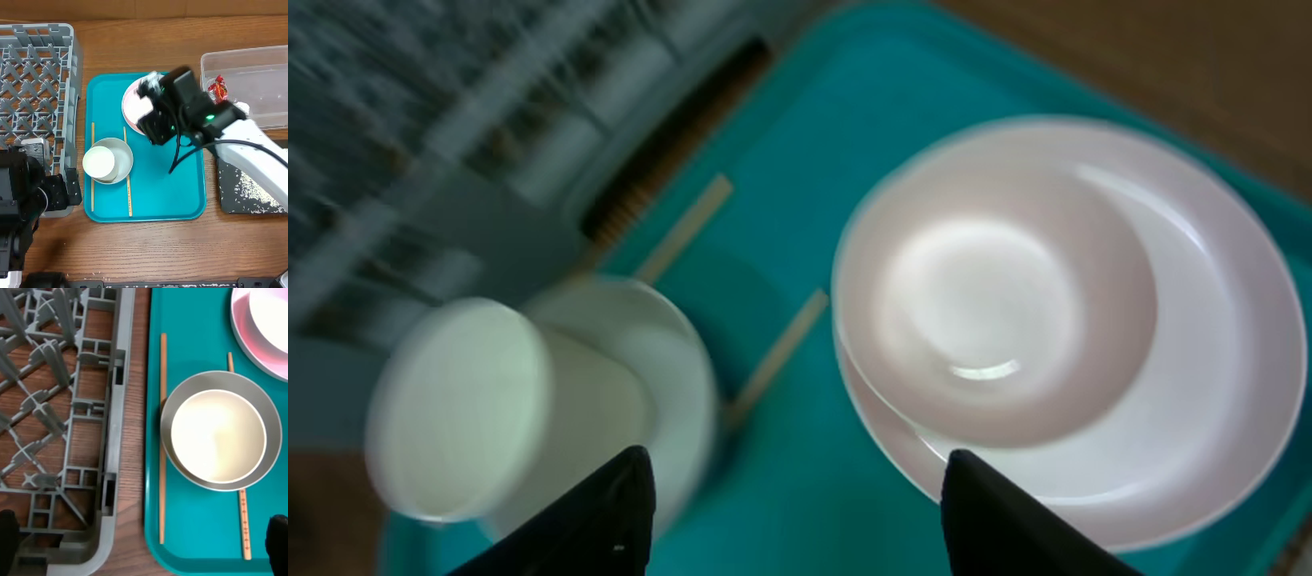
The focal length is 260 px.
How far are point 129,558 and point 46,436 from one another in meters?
0.154

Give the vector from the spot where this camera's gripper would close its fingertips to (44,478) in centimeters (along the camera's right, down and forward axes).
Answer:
(-7.7, 0.3, 10.8)

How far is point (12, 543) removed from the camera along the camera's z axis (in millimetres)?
91

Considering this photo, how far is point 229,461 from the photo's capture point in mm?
209

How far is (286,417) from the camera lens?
1.056ft

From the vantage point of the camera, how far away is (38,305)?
285 mm

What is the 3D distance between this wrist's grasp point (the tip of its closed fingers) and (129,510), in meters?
0.188

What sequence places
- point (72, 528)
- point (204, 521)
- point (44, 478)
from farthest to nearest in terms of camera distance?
point (204, 521) > point (72, 528) > point (44, 478)

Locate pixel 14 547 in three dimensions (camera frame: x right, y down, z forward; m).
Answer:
(-0.047, 0.042, 0.094)

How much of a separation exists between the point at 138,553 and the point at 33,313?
283 mm

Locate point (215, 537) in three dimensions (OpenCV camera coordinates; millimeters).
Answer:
(77, 114, 280)

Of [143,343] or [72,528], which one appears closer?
[72,528]

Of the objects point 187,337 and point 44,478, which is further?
point 187,337

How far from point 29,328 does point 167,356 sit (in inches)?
6.22

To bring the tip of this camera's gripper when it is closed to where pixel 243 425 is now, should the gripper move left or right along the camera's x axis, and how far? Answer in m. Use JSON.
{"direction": "right", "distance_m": 0.083}

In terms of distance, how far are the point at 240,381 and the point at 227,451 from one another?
0.284ft

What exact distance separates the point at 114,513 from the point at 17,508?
135 mm

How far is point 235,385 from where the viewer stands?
0.859ft

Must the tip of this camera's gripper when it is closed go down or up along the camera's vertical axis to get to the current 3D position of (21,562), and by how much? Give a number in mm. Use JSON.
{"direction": "down", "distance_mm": 56}

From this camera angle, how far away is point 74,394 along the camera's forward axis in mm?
274

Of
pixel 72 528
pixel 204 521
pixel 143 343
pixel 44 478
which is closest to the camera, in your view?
pixel 44 478

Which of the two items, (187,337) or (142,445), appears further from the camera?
(187,337)

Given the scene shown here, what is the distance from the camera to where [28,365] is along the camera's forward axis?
0.273 meters

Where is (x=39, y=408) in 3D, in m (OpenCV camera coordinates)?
(-0.076, -0.017, 0.188)

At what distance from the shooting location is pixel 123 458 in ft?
0.937

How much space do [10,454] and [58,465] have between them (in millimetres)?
51

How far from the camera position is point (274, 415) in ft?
0.832
